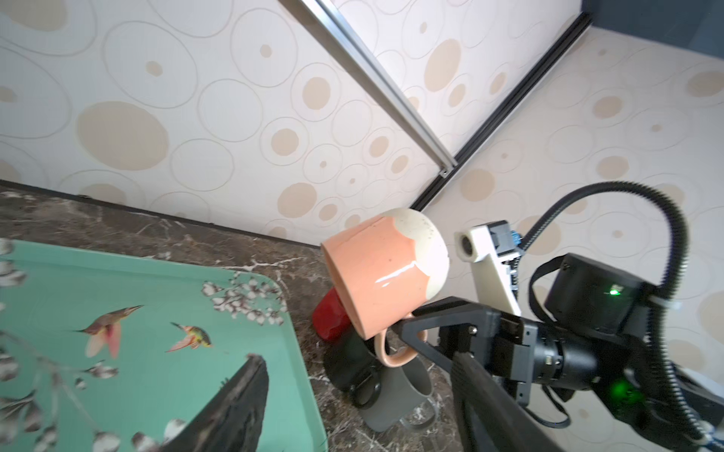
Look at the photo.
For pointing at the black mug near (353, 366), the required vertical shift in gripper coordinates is down.
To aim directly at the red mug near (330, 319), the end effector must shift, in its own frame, down.
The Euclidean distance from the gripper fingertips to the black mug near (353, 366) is 37.0 centimeters.
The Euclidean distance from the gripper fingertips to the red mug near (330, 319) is 40.9 centimeters.
